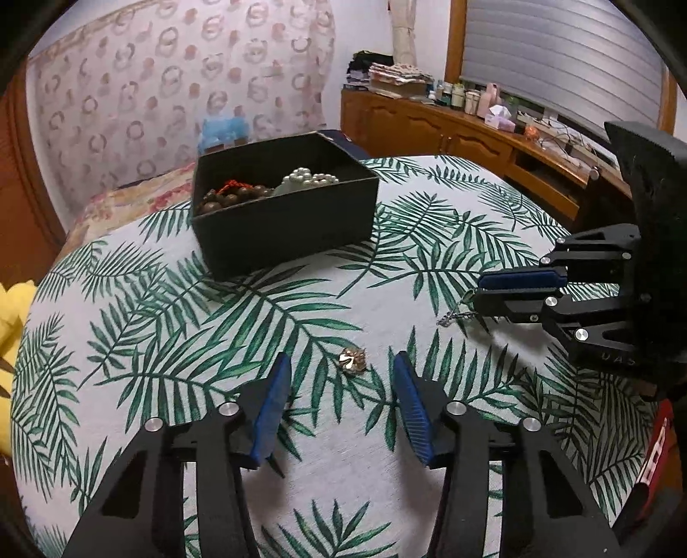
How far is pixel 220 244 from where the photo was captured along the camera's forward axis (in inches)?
6.05

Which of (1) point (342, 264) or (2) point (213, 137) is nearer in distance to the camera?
(1) point (342, 264)

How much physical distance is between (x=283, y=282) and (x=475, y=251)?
0.541ft

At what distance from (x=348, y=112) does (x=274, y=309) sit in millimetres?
2192

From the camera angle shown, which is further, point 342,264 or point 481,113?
point 481,113

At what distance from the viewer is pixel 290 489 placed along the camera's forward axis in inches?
3.78

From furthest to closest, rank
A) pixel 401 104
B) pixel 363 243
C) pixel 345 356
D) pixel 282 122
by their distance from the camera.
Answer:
pixel 282 122
pixel 401 104
pixel 363 243
pixel 345 356

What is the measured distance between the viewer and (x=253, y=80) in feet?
4.49

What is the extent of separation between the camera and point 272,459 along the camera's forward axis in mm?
106

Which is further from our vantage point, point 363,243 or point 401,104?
point 401,104

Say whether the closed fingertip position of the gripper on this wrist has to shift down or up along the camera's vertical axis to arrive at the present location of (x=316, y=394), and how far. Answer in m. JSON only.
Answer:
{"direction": "down", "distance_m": 0.018}

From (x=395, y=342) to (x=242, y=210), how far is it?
0.393 ft

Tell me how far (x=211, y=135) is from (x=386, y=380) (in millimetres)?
2022

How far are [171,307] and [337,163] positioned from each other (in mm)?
184

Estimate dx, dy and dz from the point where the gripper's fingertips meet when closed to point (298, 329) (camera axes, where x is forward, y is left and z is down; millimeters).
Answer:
(25, 27, -13)

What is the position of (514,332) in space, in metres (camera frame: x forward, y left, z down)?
(0.158, -0.122, 0.028)

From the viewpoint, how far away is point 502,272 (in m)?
0.14

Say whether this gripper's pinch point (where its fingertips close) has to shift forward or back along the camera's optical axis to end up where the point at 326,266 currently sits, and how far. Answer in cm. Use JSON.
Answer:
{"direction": "forward", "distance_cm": 6.0}

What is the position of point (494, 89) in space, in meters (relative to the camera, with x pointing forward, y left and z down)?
(0.941, -0.827, -1.107)

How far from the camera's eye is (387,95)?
4.525 feet

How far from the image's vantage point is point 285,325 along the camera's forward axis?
0.16 m

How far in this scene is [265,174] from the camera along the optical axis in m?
0.25

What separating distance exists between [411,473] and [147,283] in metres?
0.23

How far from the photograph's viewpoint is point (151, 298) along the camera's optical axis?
164 mm

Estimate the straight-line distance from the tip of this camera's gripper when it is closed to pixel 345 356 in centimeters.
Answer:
1.1

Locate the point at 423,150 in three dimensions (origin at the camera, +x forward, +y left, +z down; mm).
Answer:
(1349, -472, -834)

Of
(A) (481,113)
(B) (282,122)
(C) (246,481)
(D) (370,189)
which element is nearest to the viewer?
(C) (246,481)
